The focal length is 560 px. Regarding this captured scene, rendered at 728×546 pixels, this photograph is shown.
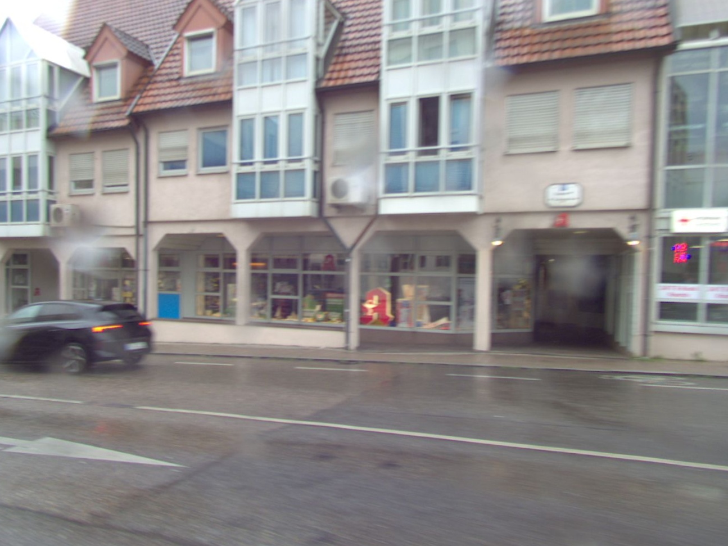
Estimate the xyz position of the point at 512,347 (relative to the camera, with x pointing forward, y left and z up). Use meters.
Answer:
(15.47, -3.92, -1.94)

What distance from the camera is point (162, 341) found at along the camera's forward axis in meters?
10.4

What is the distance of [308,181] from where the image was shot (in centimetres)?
1395

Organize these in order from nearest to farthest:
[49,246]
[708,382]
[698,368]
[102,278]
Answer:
[698,368], [708,382], [49,246], [102,278]

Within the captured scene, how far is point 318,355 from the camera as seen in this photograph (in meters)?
14.2

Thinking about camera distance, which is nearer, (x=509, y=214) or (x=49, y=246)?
(x=509, y=214)

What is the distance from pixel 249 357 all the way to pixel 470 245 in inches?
270

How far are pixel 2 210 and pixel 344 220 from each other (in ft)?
38.8

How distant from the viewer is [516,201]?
1305 centimetres

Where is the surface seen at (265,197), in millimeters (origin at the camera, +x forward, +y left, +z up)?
(14402, 2575, 1907)

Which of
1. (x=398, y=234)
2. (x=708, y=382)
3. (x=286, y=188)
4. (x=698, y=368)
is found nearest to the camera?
(x=698, y=368)

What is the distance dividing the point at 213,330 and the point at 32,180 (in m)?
7.85

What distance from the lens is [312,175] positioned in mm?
14002

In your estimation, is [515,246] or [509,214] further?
[515,246]

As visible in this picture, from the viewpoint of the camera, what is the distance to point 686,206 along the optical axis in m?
12.3

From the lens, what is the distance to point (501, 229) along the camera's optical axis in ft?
43.4

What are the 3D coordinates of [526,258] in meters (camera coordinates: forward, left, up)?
(18.78, -5.16, 0.44)

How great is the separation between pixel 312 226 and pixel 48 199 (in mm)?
9113

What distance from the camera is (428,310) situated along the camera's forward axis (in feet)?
53.7

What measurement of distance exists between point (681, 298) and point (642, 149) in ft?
10.1

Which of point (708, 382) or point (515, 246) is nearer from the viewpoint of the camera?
point (708, 382)

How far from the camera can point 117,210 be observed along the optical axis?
16570mm

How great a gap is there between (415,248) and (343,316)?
122 inches
